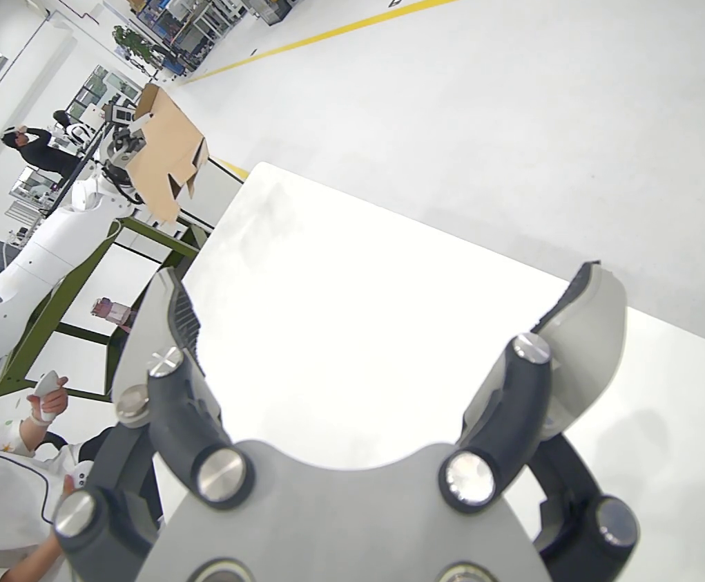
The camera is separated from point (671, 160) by 0.75m.
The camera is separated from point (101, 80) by 5.08m.
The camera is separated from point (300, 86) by 2.45m.
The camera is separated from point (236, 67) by 3.79m.
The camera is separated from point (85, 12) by 4.73m.
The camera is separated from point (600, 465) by 0.23m.
